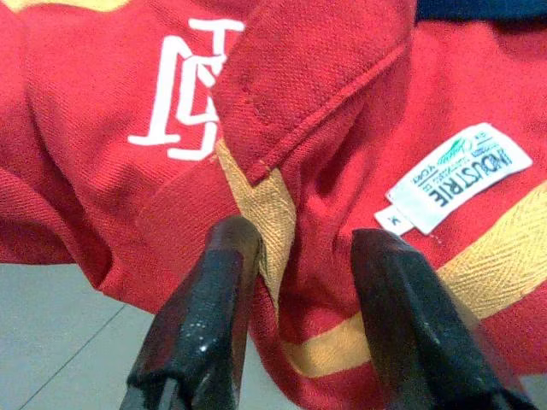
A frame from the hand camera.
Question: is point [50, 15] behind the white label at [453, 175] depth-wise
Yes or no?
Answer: Yes

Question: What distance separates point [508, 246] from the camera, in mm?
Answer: Roughly 92 mm from the viewpoint.

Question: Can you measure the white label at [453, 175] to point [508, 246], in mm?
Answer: Close to 25 mm.

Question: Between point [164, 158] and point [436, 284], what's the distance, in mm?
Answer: ~101 mm

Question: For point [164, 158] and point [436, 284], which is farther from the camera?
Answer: Point [164, 158], it's more distant.

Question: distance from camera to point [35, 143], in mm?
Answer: Maybe 137 mm.

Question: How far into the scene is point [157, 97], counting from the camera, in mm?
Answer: Its depth is about 146 mm.

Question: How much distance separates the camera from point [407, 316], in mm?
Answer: Looks like 64 mm.

